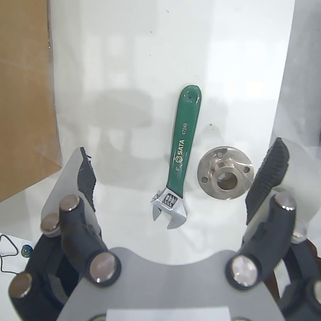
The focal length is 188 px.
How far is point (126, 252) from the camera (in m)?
0.064
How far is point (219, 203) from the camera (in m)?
0.202
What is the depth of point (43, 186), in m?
0.232
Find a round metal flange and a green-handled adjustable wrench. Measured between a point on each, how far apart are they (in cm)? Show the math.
Round metal flange: pixel (224, 178), depth ≈ 17.5 cm
Green-handled adjustable wrench: pixel (185, 131), depth ≈ 18.0 cm
Offset in the image plane ≈ 5.8 cm
Depth offset = 18.0 - 17.5 = 0.5 cm
Total distance = √(offset in the image plane² + depth offset²) = √(5.8² + 0.5²) = 5.8 cm
